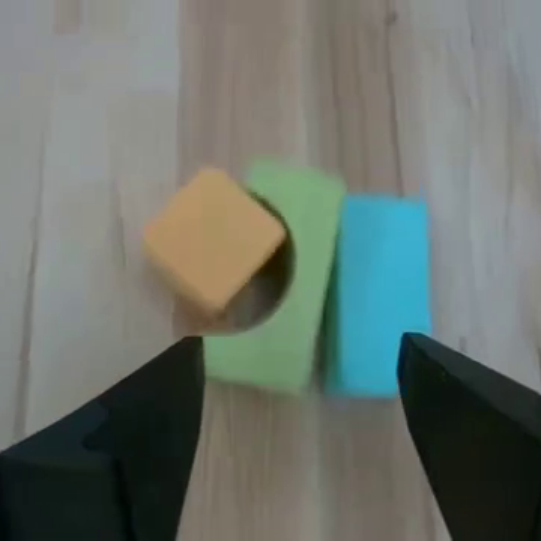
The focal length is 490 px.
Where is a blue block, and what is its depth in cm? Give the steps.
Location: (379, 301)
Edges: (375, 395), (385, 197)
Span in pixels = √((385 − 375)² + (395 − 197)²) = 198 px
Actual span ≈ 5.9 cm
Depth = focal length × actual span / span in pixels = 490 × 5.9 / 198 = 14.6 cm
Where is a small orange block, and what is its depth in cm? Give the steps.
Location: (215, 235)
Edges: (172, 281), (249, 195)
Span in pixels = √((249 − 172)² + (281 − 195)²) = 115 px
Actual span ≈ 3.2 cm
Depth = focal length × actual span / span in pixels = 490 × 3.2 / 115 = 13.6 cm
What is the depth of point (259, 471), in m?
0.15
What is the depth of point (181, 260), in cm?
13.1
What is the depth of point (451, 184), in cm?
17.1
